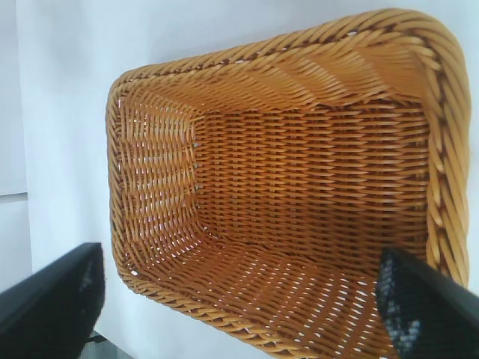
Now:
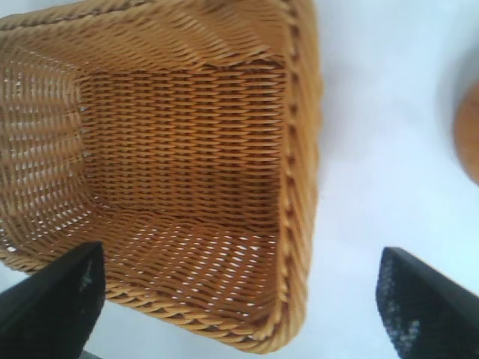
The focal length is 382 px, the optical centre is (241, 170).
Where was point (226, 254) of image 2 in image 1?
[345, 299]
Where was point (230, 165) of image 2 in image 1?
[345, 205]
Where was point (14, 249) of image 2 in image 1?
[137, 273]
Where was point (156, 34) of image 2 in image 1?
[278, 79]
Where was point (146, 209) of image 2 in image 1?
[254, 242]
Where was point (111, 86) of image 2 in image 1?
[224, 125]
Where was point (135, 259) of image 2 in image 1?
[251, 294]
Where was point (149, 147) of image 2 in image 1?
[259, 183]
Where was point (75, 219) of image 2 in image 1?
[187, 248]
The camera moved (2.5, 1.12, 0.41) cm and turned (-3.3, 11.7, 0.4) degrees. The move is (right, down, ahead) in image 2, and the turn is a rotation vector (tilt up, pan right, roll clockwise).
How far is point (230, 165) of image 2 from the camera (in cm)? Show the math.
Same point in image 1: (345, 205)
Lens distortion: small
With the camera's turn undone = (345, 205) rotated by (3.3, -11.7, -0.4) degrees = (264, 182)
Shift in x = 264 - 230 = 34 px
Pixels from centre = 264 - 241 = 23 px
Depth = (focal length * move right - pixels from centre * move ahead) / shift = (382 * 2.5 - 23 * 0.41) / 34 = (955 - 9.43) / 34 = 945.57 / 34 = 27.8 cm
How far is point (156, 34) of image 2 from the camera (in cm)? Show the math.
Same point in image 1: (278, 79)
Lens distortion: small
With the camera's turn undone = (278, 79) rotated by (3.3, -11.7, -0.4) degrees = (199, 55)
Shift in x = 199 - 156 = 43 px
Pixels from centre = 199 - 241 = -42 px
Depth = (focal length * move right - pixels from centre * move ahead) / shift = (382 * 2.5 - (-42) * 0.41) / 43 = (955 - (-17.22)) / 43 = 972.22 / 43 = 22.6 cm
